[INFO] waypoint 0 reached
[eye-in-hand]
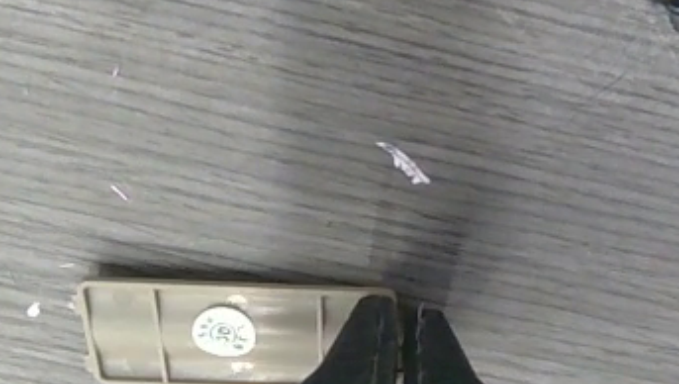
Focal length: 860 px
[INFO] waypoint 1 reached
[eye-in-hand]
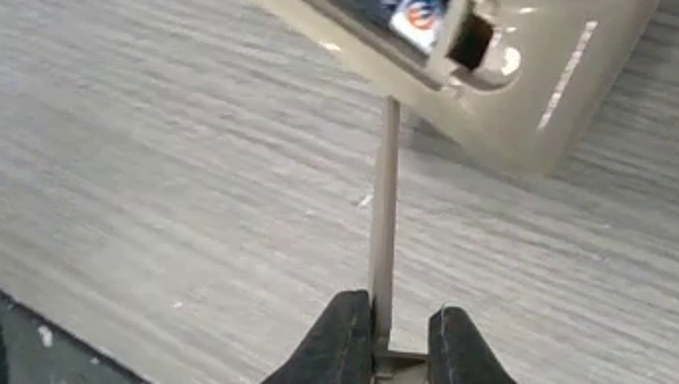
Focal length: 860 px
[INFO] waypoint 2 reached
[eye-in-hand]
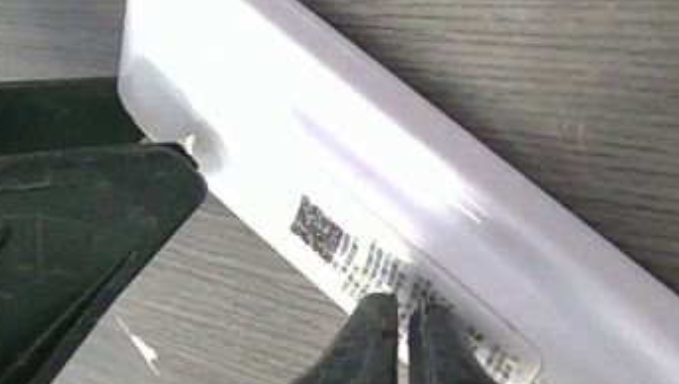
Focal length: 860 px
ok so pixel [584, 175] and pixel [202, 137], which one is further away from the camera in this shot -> pixel [202, 137]
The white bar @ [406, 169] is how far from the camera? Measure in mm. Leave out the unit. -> 146
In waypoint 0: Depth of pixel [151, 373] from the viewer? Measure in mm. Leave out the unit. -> 164
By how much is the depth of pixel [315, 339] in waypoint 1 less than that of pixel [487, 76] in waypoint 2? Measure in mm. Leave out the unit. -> 27
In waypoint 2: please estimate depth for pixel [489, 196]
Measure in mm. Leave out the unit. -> 141
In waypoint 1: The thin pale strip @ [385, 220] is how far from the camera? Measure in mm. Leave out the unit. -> 162
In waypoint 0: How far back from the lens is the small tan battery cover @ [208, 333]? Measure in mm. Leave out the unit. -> 157
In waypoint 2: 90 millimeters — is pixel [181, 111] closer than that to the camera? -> No
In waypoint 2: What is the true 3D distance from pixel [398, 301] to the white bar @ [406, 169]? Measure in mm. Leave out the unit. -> 25
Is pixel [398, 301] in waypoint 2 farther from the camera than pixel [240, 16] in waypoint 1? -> No
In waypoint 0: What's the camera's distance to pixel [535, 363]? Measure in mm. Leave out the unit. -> 155
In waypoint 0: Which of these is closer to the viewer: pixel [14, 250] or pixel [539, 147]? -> pixel [539, 147]
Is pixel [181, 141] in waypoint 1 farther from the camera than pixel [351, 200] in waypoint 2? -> Yes
